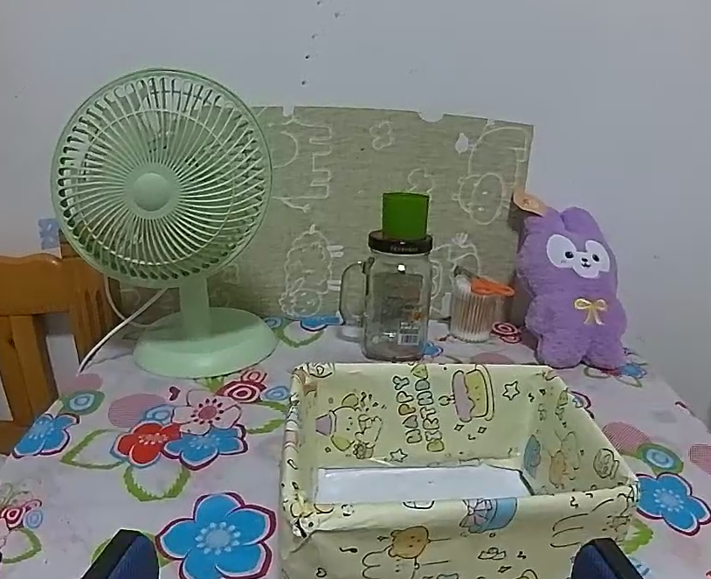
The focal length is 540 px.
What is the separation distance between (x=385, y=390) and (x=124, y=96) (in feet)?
1.123

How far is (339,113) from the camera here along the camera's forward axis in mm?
664

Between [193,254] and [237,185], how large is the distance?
0.077 meters

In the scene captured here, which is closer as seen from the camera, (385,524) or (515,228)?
(385,524)

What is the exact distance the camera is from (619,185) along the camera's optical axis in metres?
0.698

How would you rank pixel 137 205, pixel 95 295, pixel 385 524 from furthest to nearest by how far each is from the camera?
1. pixel 95 295
2. pixel 137 205
3. pixel 385 524

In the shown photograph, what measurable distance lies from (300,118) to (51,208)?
0.367 m

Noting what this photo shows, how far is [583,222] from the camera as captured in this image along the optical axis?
0.676 meters

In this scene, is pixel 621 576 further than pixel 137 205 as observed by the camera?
No

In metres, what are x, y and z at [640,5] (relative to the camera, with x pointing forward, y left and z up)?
(0.611, -0.392, 0.423)

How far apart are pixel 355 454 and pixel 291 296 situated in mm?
375

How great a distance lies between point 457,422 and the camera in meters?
0.386

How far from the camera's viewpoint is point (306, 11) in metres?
0.618

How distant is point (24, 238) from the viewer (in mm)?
678

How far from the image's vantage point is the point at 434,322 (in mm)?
726

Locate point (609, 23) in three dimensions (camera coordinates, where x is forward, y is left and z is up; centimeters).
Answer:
(62.3, -34.1, 38.5)

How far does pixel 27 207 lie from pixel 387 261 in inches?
20.39

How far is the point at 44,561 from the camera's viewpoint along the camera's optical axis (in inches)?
11.47

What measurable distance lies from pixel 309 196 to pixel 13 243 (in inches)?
17.41

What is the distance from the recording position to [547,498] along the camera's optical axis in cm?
24.2

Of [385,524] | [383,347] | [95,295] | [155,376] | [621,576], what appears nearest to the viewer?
[621,576]

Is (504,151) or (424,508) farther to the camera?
(504,151)

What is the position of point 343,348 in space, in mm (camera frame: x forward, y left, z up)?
(643, 14, -71)
